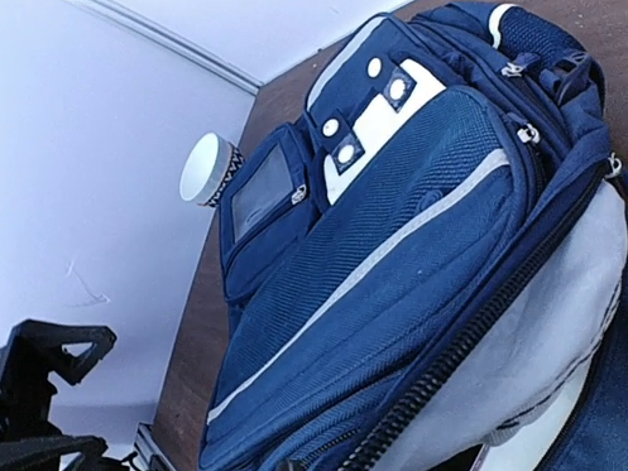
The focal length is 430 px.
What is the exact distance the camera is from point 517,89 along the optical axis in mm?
186

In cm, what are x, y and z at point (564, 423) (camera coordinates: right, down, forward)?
(13.1, 9.7, 18.2)

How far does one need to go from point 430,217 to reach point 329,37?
0.619 m

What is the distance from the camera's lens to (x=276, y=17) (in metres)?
0.667

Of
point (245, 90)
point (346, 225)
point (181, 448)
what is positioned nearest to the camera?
point (346, 225)

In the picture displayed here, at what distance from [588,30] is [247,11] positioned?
0.562m

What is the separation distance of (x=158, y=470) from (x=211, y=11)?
78.7 cm

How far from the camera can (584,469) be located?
156mm

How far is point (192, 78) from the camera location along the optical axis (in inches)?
32.27

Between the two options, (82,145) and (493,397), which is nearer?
(493,397)

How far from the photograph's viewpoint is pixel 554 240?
0.392 ft

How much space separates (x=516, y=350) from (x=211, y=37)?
0.815 m

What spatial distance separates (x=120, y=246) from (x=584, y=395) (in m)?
0.727

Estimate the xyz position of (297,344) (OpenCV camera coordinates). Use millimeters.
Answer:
(-7, 49, 190)

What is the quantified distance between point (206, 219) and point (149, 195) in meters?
0.124

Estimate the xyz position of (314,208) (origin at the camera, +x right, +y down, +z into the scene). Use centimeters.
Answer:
(0.0, -1.9, 30.7)

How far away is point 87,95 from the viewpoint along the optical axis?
2.258 feet

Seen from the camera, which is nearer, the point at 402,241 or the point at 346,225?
the point at 402,241

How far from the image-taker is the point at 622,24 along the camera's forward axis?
260 millimetres

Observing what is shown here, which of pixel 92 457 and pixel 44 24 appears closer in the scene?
pixel 92 457

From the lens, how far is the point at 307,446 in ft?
0.465

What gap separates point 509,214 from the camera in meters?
0.133

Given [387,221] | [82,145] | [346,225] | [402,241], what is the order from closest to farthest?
[402,241] < [387,221] < [346,225] < [82,145]
